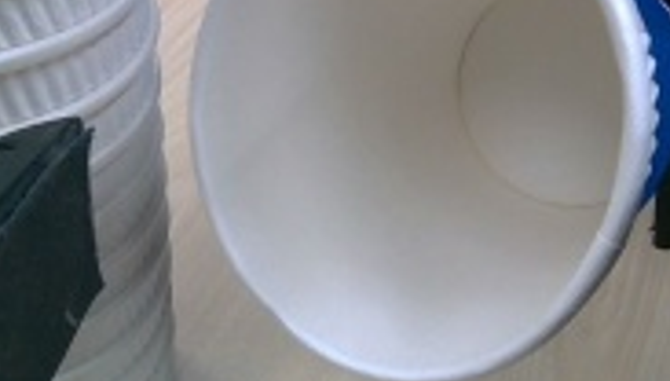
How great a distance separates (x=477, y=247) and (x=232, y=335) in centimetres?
14.7

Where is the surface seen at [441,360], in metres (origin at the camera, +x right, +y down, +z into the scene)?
(0.016, 0.025, 0.121)

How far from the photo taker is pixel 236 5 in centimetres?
12.8

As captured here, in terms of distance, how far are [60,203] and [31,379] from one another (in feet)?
0.060

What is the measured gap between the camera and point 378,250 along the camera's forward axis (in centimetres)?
14.5

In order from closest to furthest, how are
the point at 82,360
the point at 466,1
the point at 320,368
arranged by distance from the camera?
the point at 466,1 → the point at 82,360 → the point at 320,368

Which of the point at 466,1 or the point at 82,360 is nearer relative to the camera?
the point at 466,1

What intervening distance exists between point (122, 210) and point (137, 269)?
2.3 centimetres

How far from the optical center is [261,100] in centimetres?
14.0

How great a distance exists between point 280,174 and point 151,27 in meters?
0.043

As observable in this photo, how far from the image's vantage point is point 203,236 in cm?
30.4

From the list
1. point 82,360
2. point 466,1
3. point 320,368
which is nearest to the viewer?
point 466,1

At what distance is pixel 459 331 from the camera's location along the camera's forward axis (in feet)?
0.421

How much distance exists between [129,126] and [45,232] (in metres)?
0.079

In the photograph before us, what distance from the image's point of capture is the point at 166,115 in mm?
354

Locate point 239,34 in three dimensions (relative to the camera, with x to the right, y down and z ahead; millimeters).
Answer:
(-16, -26, 132)

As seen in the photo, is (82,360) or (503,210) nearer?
(503,210)

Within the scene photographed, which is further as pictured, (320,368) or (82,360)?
(320,368)

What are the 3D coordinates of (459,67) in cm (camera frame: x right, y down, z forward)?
(2.4, -2.4, 15.4)

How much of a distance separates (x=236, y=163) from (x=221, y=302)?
152mm

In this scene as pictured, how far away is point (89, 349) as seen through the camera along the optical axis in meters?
0.185

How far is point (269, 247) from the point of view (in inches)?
5.48

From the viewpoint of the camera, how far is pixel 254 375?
26.4 centimetres
